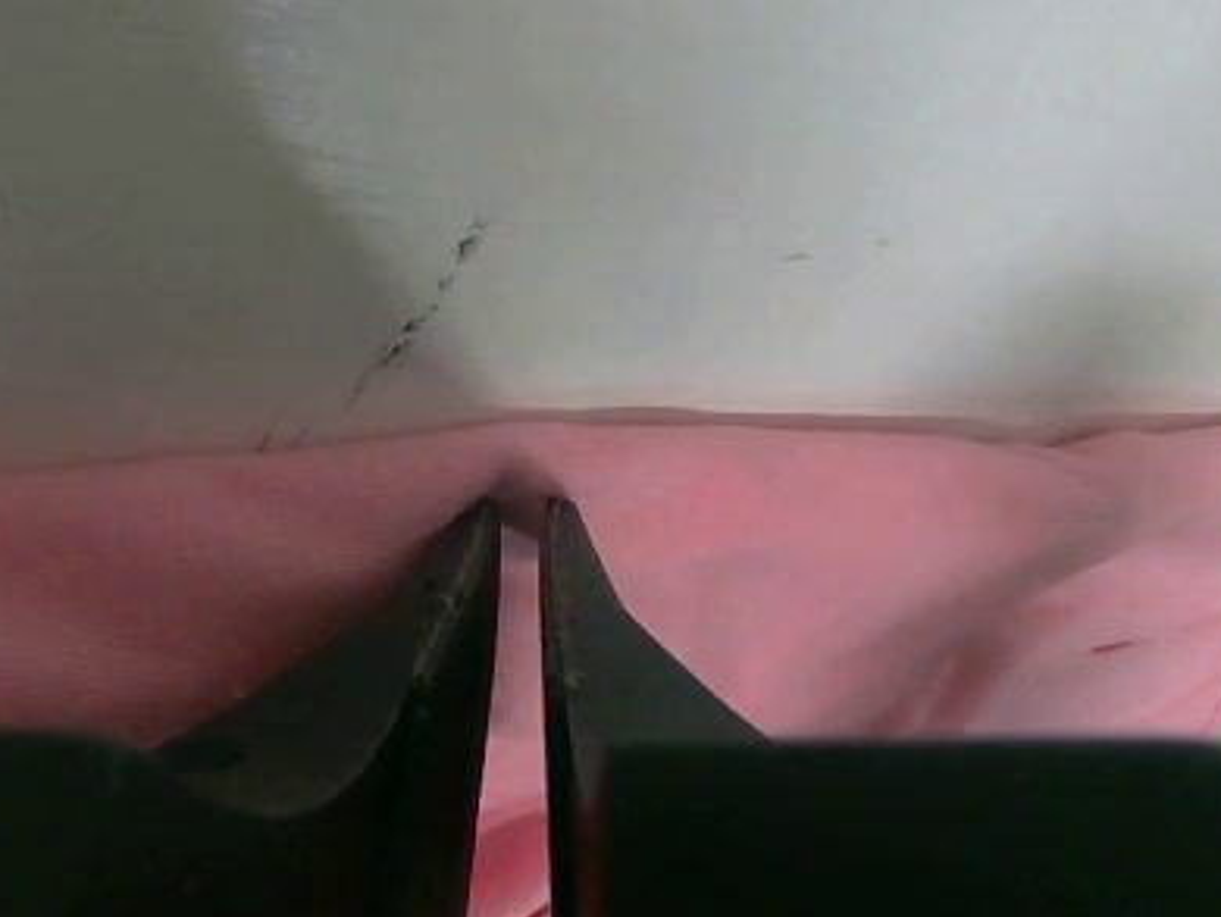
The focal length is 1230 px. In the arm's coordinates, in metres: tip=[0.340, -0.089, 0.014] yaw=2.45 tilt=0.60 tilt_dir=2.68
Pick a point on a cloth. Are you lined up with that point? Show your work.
Cloth: at (853, 583)
Going straight down, the gripper lands at: (498, 503)
Offset right in the picture ≈ 0.071 m
Offset up in the picture ≈ -0.064 m
Picture right, in the arm's axes = (cos(yaw), sin(yaw)) = (cos(2.45), sin(2.45)) = (-0.770, 0.638)
Picture up, in the arm's axes = (-sin(yaw), cos(yaw)) = (-0.638, -0.770)
Move = offset right × picture right + offset up × picture up = 0.071 × (-0.770, 0.638) + (-0.064) × (-0.638, -0.770) = (-0.014, 0.095) m
Goal = tip + move = (0.340, -0.089) + (-0.014, 0.095) = (0.326, 0.006) m
Distance to move = √((-0.014)² + 0.095²) = 0.096 m
Lined up (within 0.02 m)? 0.096 ≥ 0.02, so no
